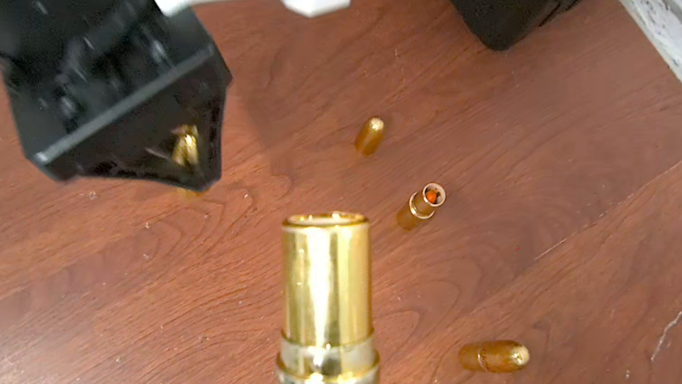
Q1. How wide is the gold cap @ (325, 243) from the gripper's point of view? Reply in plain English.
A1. Best guess: 15 millimeters.

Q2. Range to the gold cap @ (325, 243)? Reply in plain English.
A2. It's about 81 millimeters away.

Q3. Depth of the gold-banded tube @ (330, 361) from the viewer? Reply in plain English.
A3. Its depth is about 80 millimeters.

